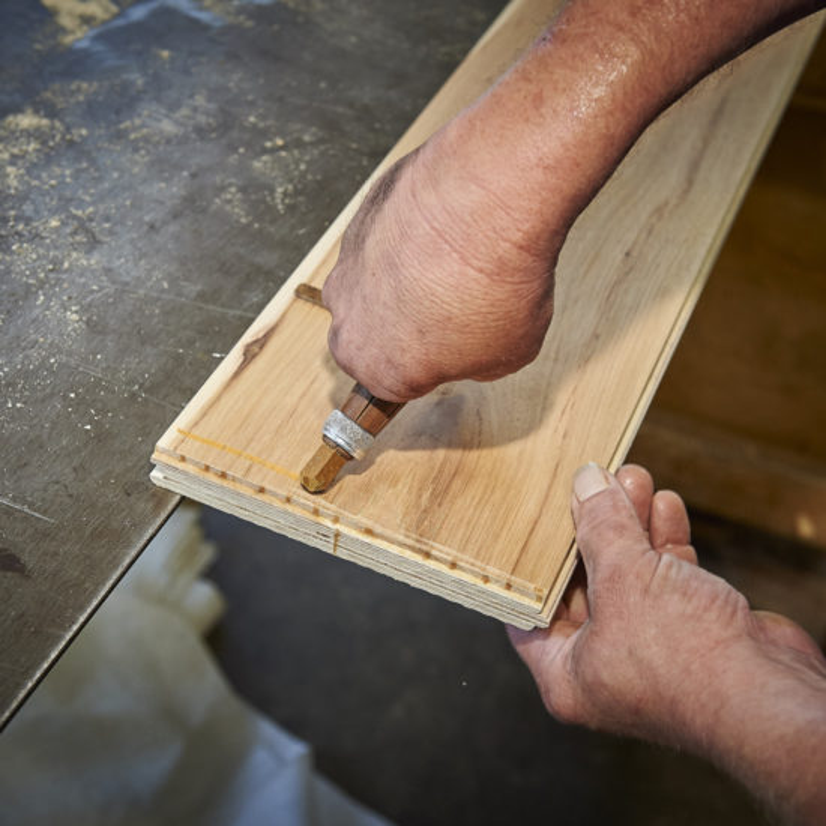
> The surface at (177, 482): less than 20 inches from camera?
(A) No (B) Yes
A
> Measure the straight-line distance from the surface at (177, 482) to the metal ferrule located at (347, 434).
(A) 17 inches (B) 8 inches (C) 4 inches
C
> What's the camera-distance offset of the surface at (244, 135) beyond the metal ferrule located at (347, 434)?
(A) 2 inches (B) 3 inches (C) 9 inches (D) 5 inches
C
